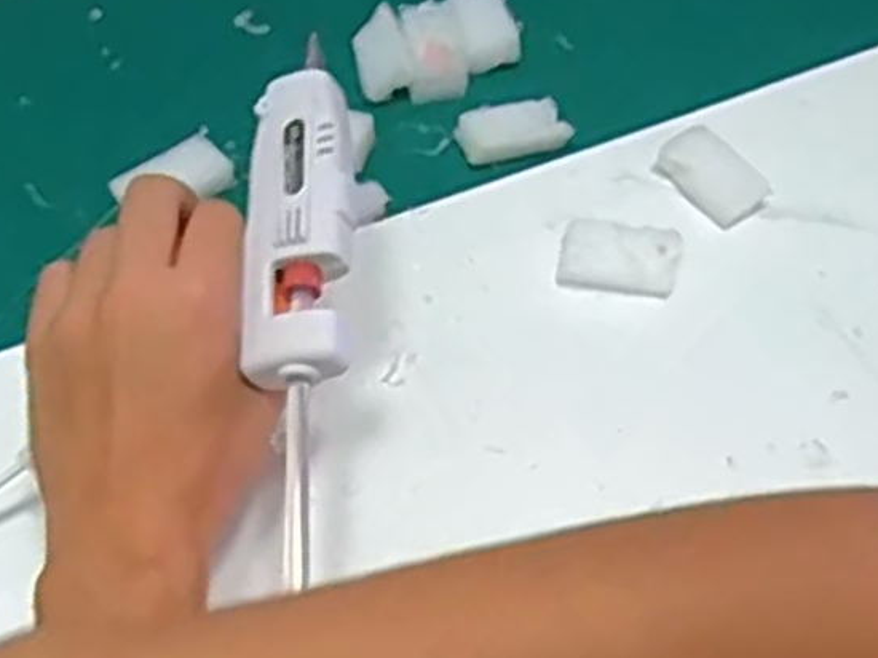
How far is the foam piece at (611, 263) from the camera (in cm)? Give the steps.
Opposite edges: (559, 250), (679, 265)
Physical size ≈ 5.3 cm
Size in the image = sqrt((679 - 559)^2 + (265 - 250)^2) = 121 px
Focal length ≈ 1190 px
Depth = focal length * physical size / size in the image = 1190 * 5.3 / 121 = 52.1 cm
